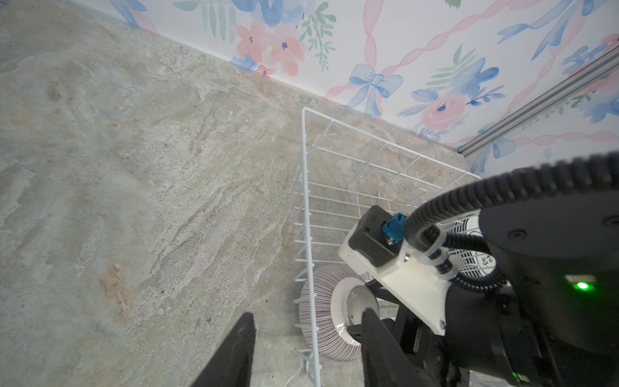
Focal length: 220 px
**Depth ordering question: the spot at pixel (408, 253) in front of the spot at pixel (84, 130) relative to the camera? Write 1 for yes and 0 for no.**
1

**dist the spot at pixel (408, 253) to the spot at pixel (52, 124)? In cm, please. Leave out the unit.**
41.1

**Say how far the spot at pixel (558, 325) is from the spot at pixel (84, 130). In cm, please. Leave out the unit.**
45.1

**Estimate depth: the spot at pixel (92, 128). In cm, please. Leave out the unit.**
27.8

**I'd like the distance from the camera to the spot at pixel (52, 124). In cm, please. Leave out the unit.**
26.1

